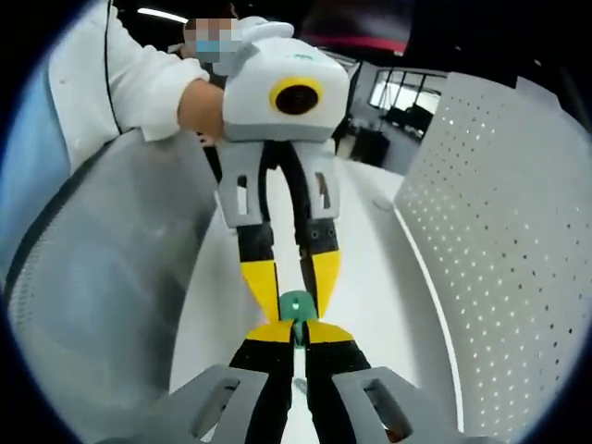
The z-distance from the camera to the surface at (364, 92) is 371.0 cm.
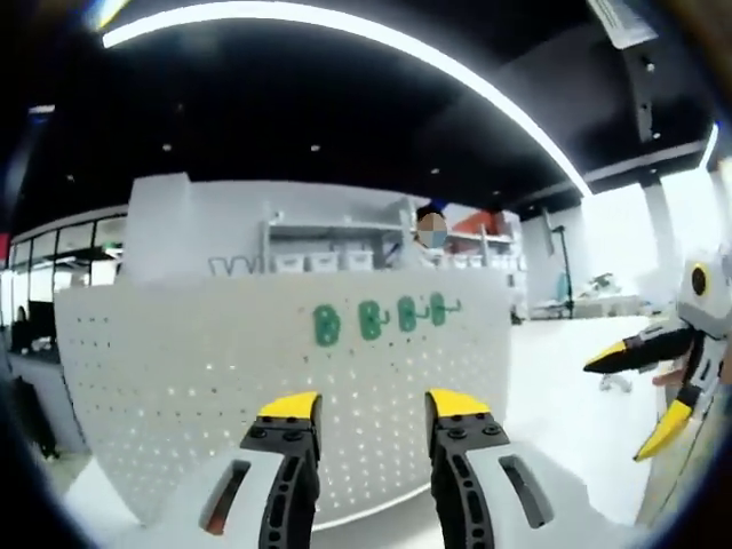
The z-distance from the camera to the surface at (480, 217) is 411.9 cm.
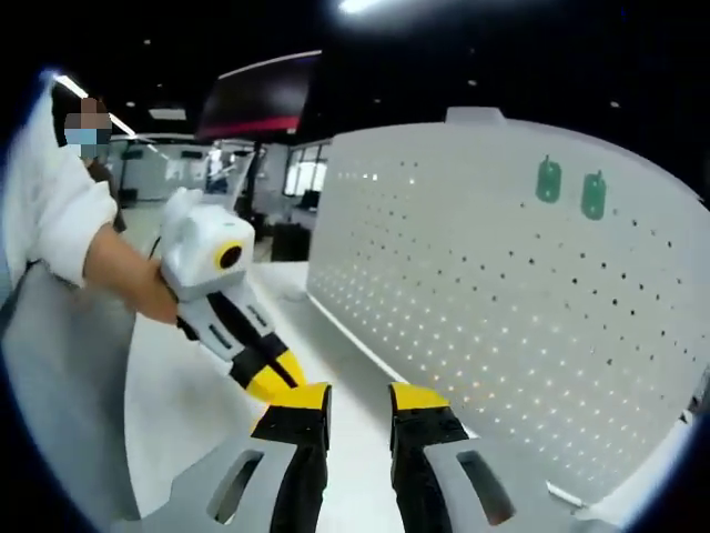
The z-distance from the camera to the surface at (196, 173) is 405.5 cm.
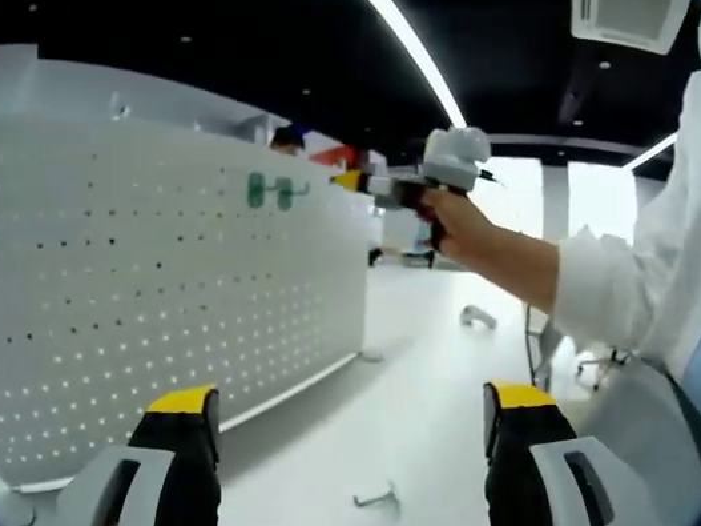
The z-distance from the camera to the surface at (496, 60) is 218.6 cm.
